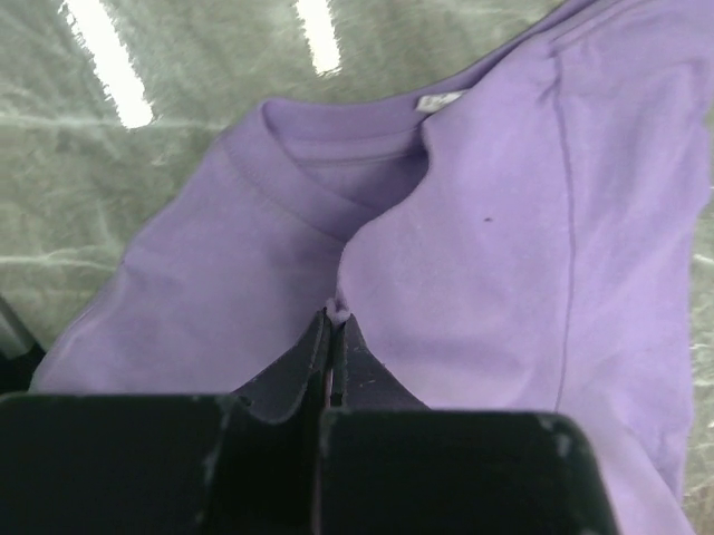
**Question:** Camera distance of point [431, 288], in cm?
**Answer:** 22.4 centimeters.

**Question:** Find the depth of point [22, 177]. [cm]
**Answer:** 16.8 centimeters.

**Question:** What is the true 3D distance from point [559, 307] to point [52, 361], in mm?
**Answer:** 261 millimeters.

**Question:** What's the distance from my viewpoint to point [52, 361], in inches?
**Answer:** 7.3 inches.

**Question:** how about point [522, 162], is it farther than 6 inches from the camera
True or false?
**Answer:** True.

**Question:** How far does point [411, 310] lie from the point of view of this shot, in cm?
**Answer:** 22.5 centimeters.

